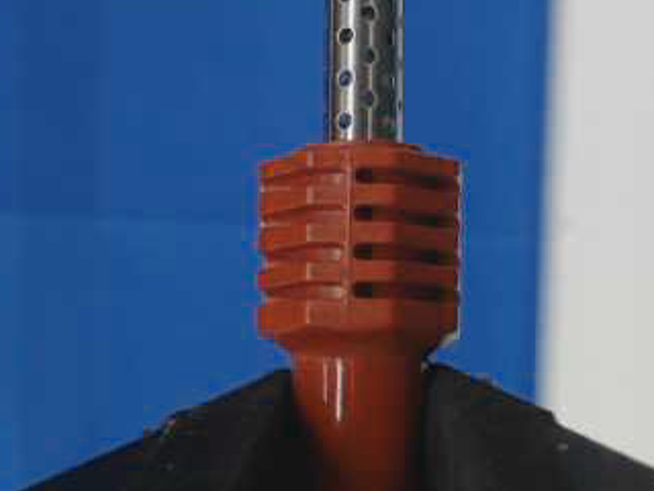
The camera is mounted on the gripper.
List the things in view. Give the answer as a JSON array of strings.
["perforated metal tube", "ribbed orange-red collar", "black gripper fingers", "blue background", "pale grey area"]
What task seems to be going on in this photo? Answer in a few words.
Gripping or holding a tool
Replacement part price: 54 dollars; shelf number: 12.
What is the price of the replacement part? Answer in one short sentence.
The replacement part costs 54 dollars.
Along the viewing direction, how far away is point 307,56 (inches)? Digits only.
12.7
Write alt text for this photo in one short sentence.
A tool with a ribbed orange-red collar and a perforated metal tube sits between two black gripper fingers against a blue background.
